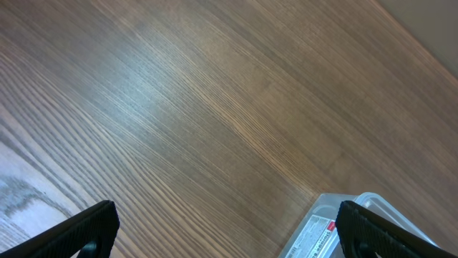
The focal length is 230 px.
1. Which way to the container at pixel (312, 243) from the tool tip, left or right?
Right
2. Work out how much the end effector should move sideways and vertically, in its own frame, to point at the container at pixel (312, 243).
Right by 10.1 cm, down by 17.4 cm
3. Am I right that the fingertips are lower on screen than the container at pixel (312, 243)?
No
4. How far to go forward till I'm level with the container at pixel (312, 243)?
12.0 cm
